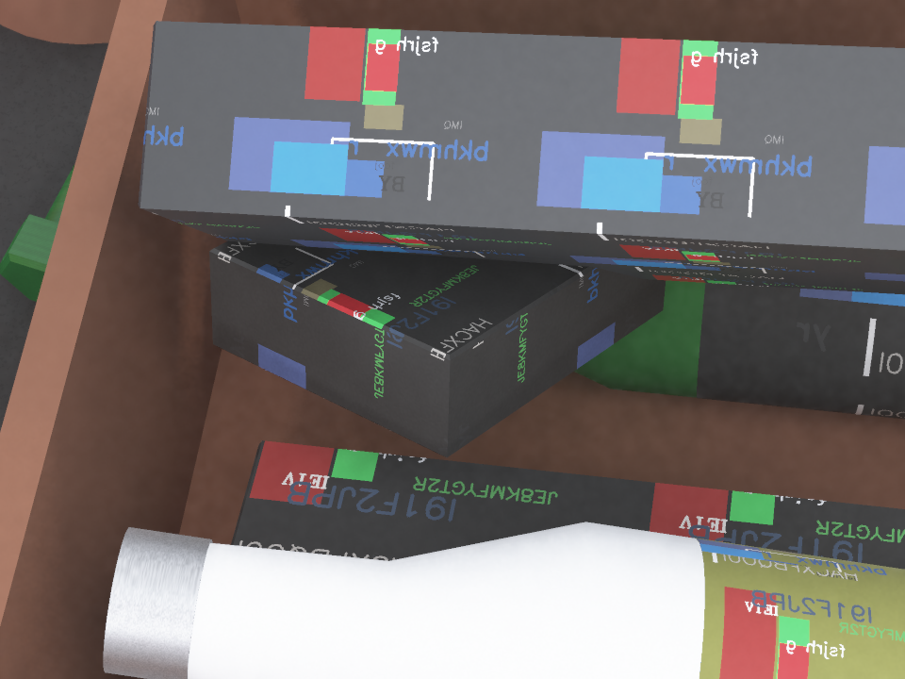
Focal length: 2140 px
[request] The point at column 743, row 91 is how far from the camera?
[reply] I'd say 16.5 inches.
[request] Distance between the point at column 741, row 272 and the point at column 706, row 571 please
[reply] Somewhere around 3.2 inches.
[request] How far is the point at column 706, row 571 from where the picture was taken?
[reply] The depth is 16.8 inches.
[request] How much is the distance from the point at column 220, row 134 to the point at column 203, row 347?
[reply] Roughly 6.0 inches in a straight line.
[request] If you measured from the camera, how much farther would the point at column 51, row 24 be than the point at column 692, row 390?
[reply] 3.9 inches farther.
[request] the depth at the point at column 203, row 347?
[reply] Somewhere near 23.0 inches.
